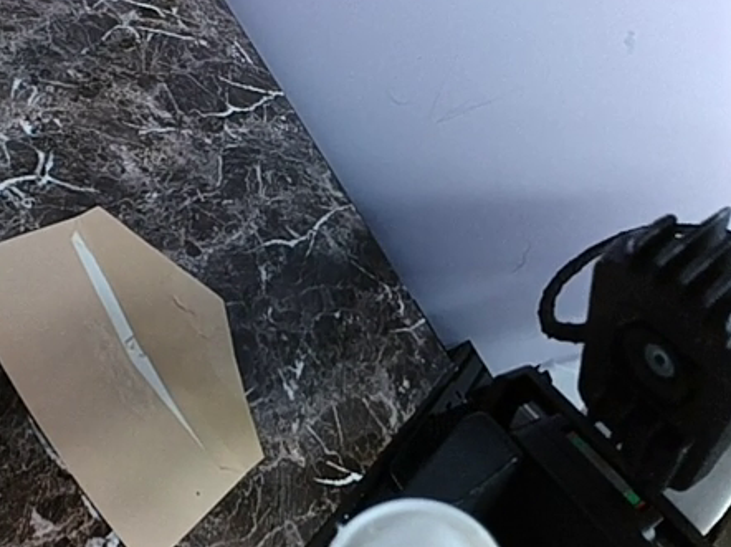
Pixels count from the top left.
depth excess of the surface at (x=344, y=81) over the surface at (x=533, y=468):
24.3 inches.
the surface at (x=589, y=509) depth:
4.9 inches.
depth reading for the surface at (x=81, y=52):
17.8 inches.
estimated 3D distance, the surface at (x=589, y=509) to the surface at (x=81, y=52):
20.7 inches.
